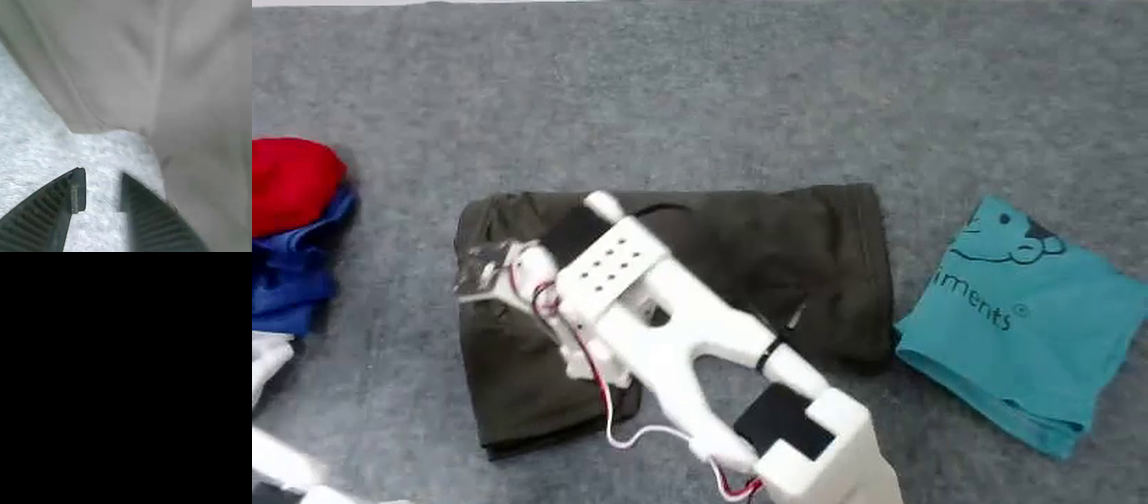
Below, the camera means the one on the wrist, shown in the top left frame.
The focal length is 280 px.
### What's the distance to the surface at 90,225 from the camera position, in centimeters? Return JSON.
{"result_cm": 21}

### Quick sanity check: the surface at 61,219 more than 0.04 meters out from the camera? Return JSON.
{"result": true}

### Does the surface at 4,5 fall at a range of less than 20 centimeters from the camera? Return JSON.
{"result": true}

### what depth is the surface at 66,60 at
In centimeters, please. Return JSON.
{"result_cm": 14}

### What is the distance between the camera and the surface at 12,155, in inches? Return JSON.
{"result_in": 7}

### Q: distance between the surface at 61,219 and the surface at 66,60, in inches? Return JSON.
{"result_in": 3}

